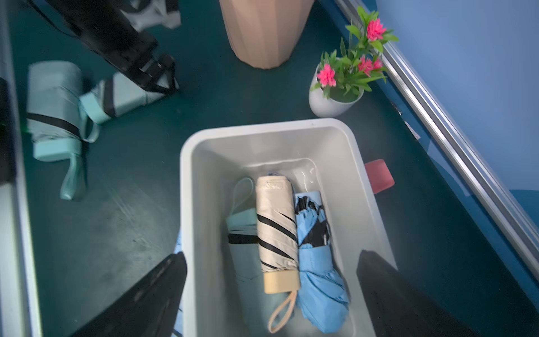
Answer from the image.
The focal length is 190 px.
Prompt: From the fingertips, how far forward (along the gripper axis) is the storage box at column 306, row 150 in mm? No need to be exact. Spell it out.
Response: Two hundred fifteen millimetres.

Prompt: fingertips—the umbrella at column 322, row 297 distance in mm? No need to be exact. Spell it out.
Response: Two hundred ten millimetres.

Prompt: Does the end effector need a leftward or rightward shift to align with the storage box at column 306, row 150?
Response: Right.

